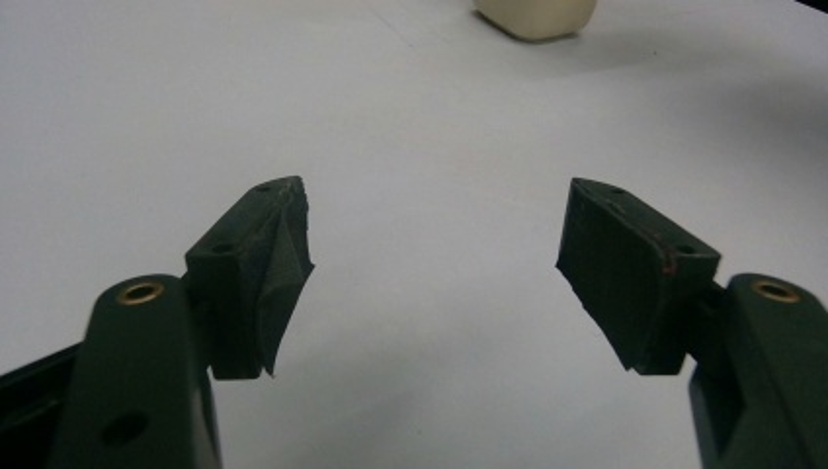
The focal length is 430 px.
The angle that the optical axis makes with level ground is 48 deg.
